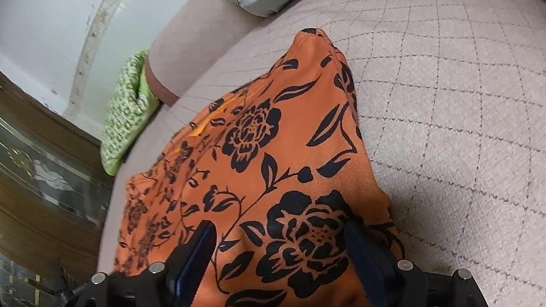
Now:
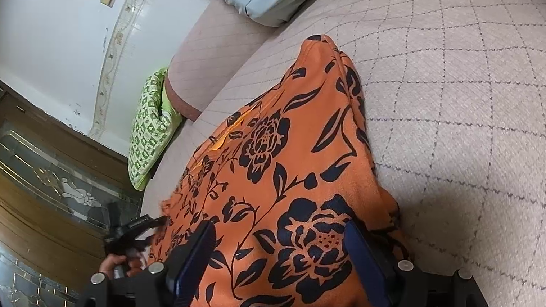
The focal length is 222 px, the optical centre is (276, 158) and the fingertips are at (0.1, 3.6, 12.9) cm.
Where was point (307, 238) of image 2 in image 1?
[299, 231]
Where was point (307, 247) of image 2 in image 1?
[298, 241]
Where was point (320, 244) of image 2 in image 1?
[312, 239]
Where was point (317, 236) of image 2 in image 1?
[310, 230]
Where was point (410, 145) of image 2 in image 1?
[401, 144]
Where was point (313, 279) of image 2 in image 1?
[306, 273]
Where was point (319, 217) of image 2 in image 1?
[313, 211]
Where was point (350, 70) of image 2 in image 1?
[344, 66]
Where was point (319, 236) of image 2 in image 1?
[311, 231]
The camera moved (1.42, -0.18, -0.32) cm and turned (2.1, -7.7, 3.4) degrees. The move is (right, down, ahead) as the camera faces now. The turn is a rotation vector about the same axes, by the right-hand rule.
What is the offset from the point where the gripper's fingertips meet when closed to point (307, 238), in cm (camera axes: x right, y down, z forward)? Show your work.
Same point in image 1: (299, 231)
Lens distortion: small
With the camera's turn undone = (299, 231) rotated by (-2.1, 7.7, -3.4) degrees = (335, 240)
Disparity in x = 335 - 307 = 28 px
Pixels from centre = 335 - 276 = 59 px
Depth = (focal length × move right - pixels from centre × move ahead) / disparity = (222 × 1.42 - 59 × (-0.32)) / 28 = (315.24 - (-18.88)) / 28 = 334.12 / 28 = 11.9 cm
Right of the camera ≈ 1.7 cm
Down from the camera ≈ 4.5 cm
From the fingertips = (right, down, depth) - fingertips = (1.7, 4.5, 11.9) - (0.1, 3.6, 12.9) = (1.6, 0.9, -1.0) cm
Would the fingertips close on that exact spot? yes
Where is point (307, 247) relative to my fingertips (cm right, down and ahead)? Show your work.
Same point in image 1: (298, 241)
Lens distortion: small
With the camera's turn undone = (298, 241) rotated by (-2.1, 7.7, -3.4) degrees = (335, 250)
Disparity in x = 335 - 307 = 28 px
Pixels from centre = 335 - 276 = 59 px
Depth = (focal length × move right - pixels from centre × move ahead) / disparity = (222 × 1.42 - 59 × (-0.32)) / 28 = (315.24 - (-18.88)) / 28 = 334.12 / 28 = 11.9 cm
Right of the camera ≈ 1.8 cm
Down from the camera ≈ 5.1 cm
From the fingertips = (right, down, depth) - fingertips = (1.8, 5.1, 11.9) - (0.1, 3.6, 12.9) = (1.7, 1.5, -1.0) cm
Would the fingertips close on that exact spot? maybe
